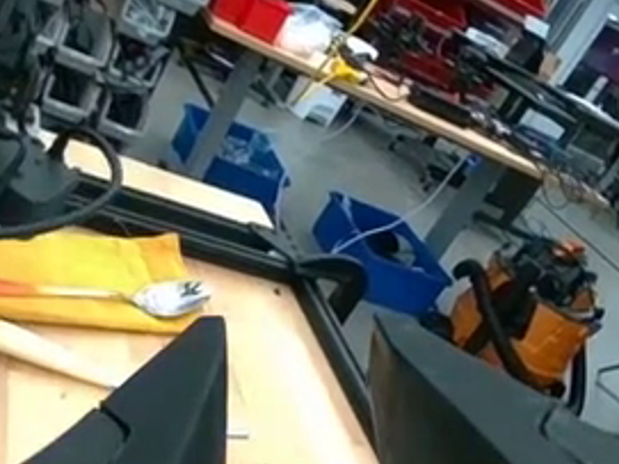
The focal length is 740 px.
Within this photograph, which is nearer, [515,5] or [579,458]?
[579,458]

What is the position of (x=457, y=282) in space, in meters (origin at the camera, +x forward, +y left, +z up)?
(3.126, -0.597, -0.205)

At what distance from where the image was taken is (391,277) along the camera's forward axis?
9.496 ft

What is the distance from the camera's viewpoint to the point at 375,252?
118.41 inches

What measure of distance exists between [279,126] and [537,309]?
202.4cm

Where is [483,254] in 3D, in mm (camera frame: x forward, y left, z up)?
(3714, -830, -109)

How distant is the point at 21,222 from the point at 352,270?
44.7 cm

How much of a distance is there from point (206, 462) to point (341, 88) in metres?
2.467

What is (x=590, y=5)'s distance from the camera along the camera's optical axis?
549.0 centimetres

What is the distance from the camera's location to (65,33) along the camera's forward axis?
213.6 cm

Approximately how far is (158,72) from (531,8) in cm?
341.8

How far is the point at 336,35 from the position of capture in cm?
242.6

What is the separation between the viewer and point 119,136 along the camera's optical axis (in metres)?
2.361

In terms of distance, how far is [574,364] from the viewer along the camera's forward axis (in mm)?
2814

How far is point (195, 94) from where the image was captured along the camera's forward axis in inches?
146.97

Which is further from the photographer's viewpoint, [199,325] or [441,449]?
[199,325]

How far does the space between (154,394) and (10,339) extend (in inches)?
17.45

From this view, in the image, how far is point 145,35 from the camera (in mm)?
2137

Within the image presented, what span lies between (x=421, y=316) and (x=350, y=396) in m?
2.418

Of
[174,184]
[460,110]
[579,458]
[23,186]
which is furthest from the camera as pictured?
[460,110]

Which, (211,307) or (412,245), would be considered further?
(412,245)

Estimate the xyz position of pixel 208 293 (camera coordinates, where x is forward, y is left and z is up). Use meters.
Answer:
(0.647, 0.090, -0.054)

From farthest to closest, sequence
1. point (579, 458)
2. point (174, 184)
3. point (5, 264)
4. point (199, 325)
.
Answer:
point (174, 184) > point (5, 264) > point (199, 325) > point (579, 458)
